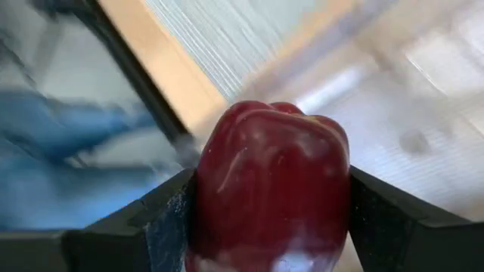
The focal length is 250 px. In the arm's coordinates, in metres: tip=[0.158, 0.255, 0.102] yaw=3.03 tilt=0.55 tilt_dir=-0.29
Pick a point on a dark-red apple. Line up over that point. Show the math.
Dark-red apple: pixel (270, 185)
Where the gripper would land: (265, 176)
Offset right in the image ≈ 0.015 m
Offset up in the image ≈ 0.011 m, after correcting for the viewing angle (in raw pixels, the point is below the landing spot)
Image right, in the arm's axes = (cos(yaw), sin(yaw)) = (cos(3.03), sin(3.03)) = (-0.994, 0.111)
Image up, in the arm's axes = (-sin(yaw), cos(yaw)) = (-0.111, -0.994)
Move = offset right × image right + offset up × image up = 0.015 × (-0.994, 0.111) + 0.011 × (-0.111, -0.994) = (-0.016, -0.009) m
New position = tip + move = (0.158, 0.255) + (-0.016, -0.009) = (0.142, 0.246) m
Distance to move = √((-0.016)² + (-0.009)²) = 0.018 m
Lined up before moving (within 0.02 m)? 0.018 < 0.02, so yes
